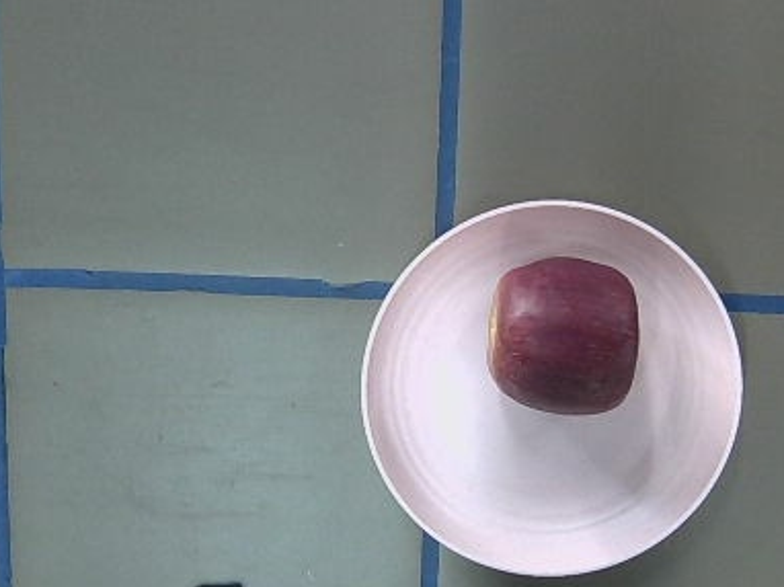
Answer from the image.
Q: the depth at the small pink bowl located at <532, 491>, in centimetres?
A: 52.5 centimetres
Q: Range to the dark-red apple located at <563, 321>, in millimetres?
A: 436 millimetres
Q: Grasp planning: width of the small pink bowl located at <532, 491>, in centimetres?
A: 19.5 centimetres
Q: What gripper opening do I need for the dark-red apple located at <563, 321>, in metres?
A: 0.068 metres
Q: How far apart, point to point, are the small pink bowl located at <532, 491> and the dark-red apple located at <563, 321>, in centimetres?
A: 12.6 centimetres
